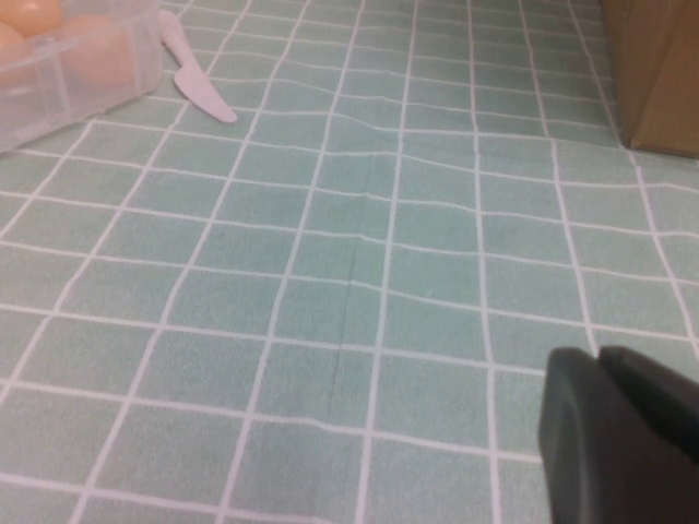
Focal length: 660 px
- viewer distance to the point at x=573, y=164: 16 in
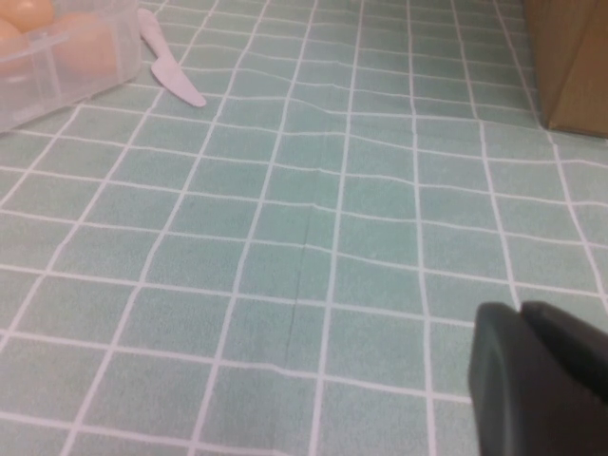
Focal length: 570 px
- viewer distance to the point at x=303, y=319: 11 in
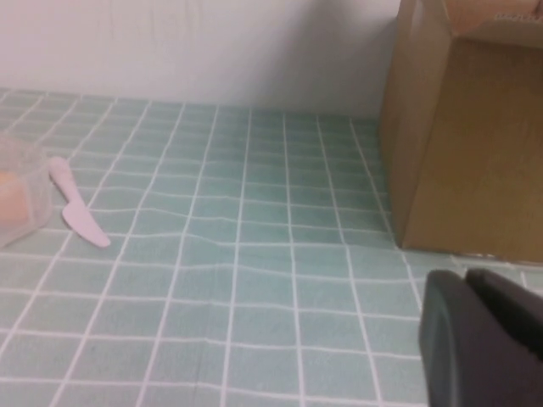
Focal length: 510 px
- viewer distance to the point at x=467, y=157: 16 in
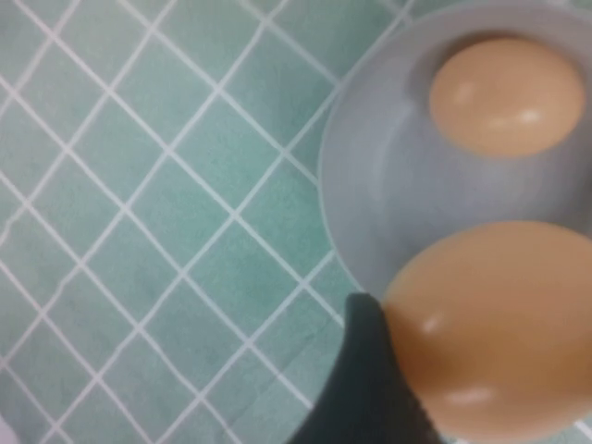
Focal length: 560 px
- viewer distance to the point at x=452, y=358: 4 in
